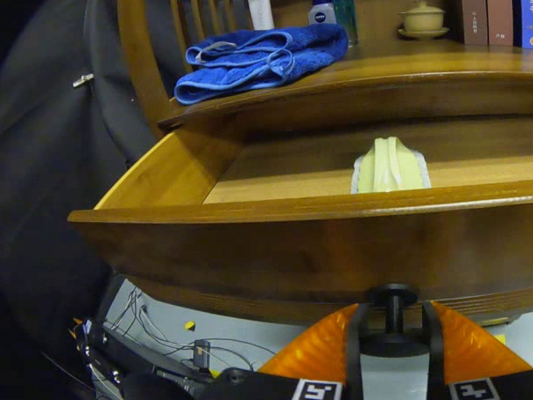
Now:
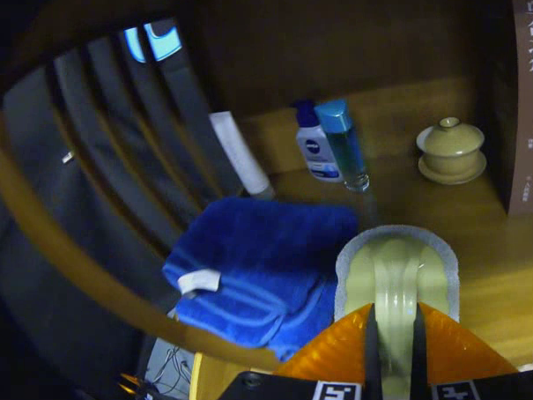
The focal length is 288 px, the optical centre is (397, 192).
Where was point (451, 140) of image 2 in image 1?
[421, 9]
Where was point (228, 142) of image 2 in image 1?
[259, 11]
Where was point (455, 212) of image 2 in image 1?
[423, 47]
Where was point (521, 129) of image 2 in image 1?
out of view
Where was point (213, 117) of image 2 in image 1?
out of view
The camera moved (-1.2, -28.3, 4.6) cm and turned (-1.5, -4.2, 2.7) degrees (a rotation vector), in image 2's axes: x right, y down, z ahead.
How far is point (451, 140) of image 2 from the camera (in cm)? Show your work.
Match in image 1: (421, 9)
Lens distortion: too large to triangulate
Depth ≈ 32.4 cm
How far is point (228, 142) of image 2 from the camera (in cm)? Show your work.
Match in image 1: (259, 11)
Lens distortion: too large to triangulate
Depth ≈ 32.3 cm
